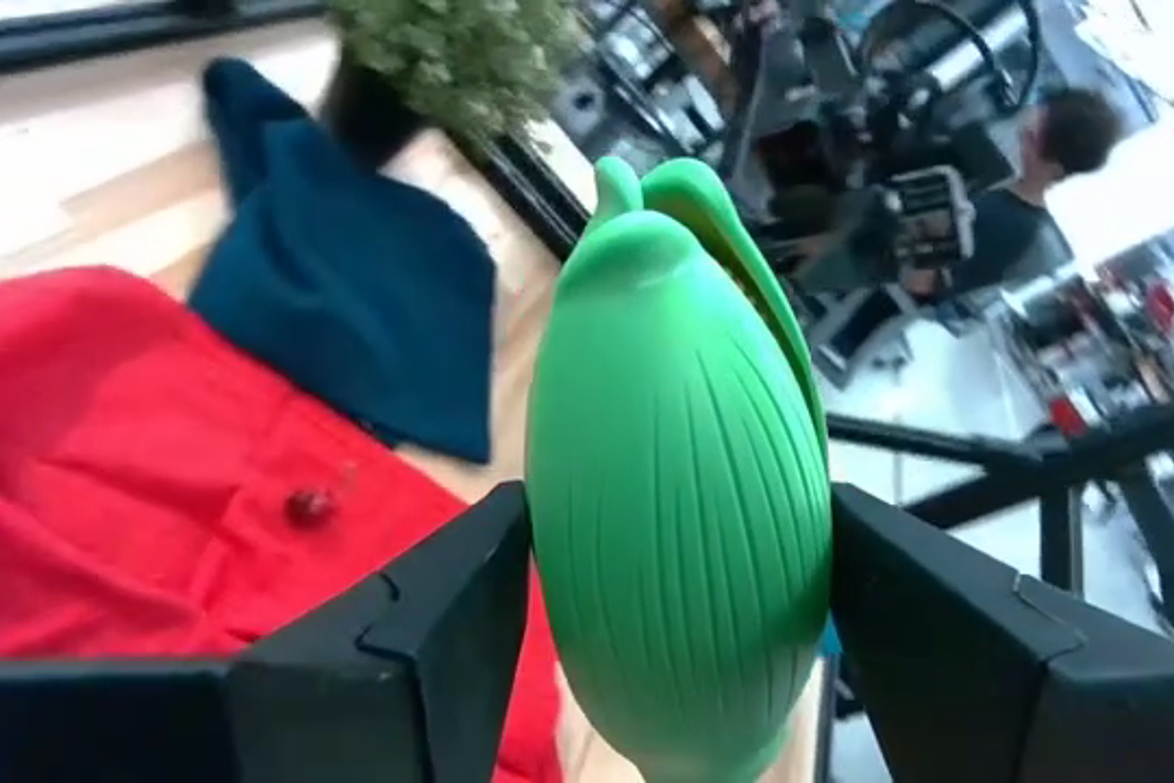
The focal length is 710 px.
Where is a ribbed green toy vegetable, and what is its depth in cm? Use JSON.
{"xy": [679, 466], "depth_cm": 8.0}
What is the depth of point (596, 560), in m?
0.085
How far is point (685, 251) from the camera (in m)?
0.081
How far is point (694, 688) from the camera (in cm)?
8.9
